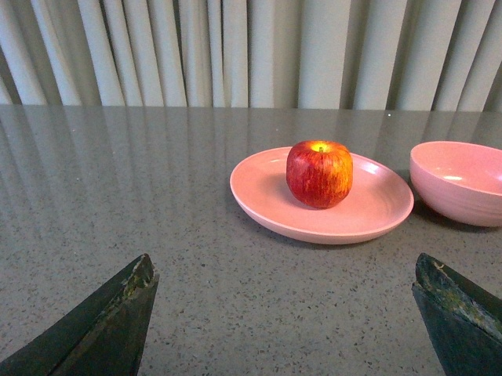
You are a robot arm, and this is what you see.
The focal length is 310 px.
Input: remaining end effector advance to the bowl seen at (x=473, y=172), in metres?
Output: 0.272 metres
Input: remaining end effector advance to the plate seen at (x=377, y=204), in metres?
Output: 0.221 metres
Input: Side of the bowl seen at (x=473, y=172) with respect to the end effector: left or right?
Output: right
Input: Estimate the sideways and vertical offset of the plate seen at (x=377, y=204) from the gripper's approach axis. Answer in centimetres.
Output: 13.5 centimetres to the right; 11.8 centimetres down
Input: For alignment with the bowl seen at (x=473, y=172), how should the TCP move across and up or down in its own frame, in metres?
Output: 0.272 metres to the right; 0.104 metres down
